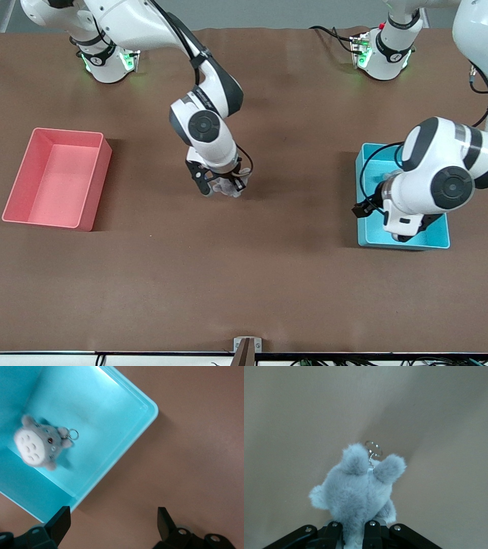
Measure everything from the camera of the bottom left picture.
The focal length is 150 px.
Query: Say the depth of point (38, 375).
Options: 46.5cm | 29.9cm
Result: 29.9cm
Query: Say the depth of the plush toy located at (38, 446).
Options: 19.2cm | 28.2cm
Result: 28.2cm
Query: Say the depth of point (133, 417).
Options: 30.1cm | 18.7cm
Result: 30.1cm
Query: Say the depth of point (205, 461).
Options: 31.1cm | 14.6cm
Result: 31.1cm
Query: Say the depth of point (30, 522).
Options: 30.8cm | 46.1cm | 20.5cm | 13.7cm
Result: 46.1cm
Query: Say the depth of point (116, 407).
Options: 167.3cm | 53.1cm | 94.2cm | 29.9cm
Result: 29.9cm
